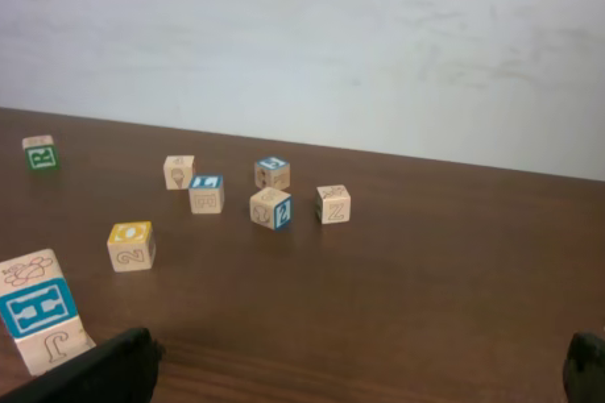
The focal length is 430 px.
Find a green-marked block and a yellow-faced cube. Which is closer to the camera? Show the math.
Green-marked block: at (41, 154), depth ≈ 50.4 cm
Yellow-faced cube: at (129, 245), depth ≈ 35.5 cm
Compare the depths: 35.5 < 50.4
Answer: yellow-faced cube
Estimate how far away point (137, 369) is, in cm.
8.7
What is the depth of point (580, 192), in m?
0.570
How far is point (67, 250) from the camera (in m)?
0.381
